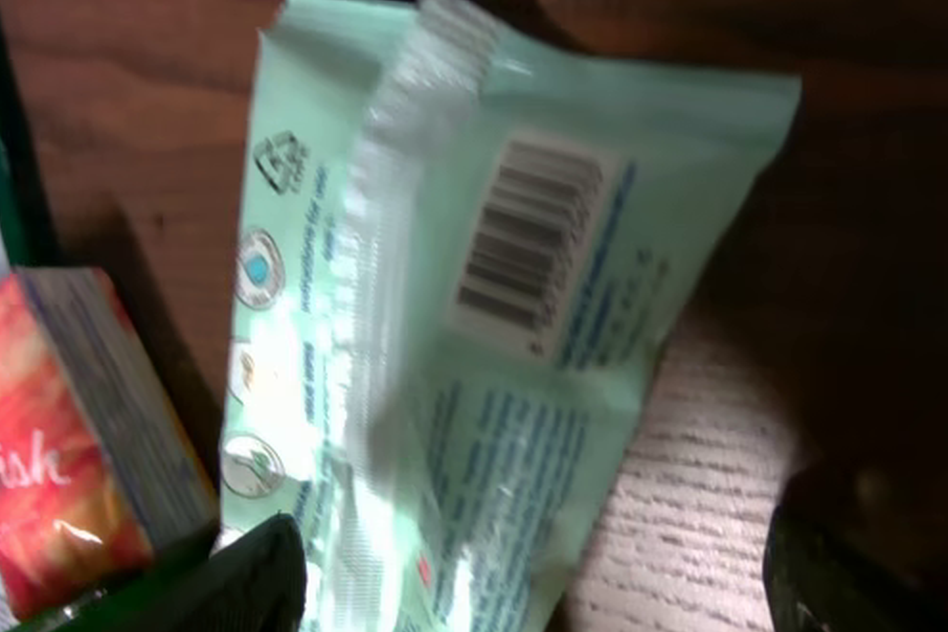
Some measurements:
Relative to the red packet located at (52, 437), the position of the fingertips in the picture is lower.
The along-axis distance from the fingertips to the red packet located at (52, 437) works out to 0.04 meters.
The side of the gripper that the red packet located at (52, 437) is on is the left.
